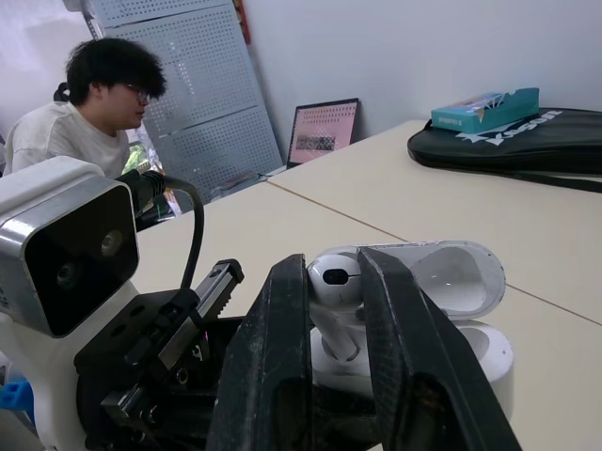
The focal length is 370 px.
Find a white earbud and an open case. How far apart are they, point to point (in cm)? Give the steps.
White earbud: at (331, 277), depth ≈ 9.3 cm
Open case: at (476, 325), depth ≈ 9.5 cm
Offset in the image plane ≈ 4.0 cm
Depth offset = 9.5 - 9.3 = 0.2 cm
Distance = sqrt(offset in the image plane^2 + depth offset^2) = sqrt(4.0^2 + 0.2^2) = 4.0 cm
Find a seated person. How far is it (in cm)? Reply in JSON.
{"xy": [89, 93], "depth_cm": 94.3}
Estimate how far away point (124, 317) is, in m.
0.134
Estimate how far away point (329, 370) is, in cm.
9.8
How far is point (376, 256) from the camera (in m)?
0.088
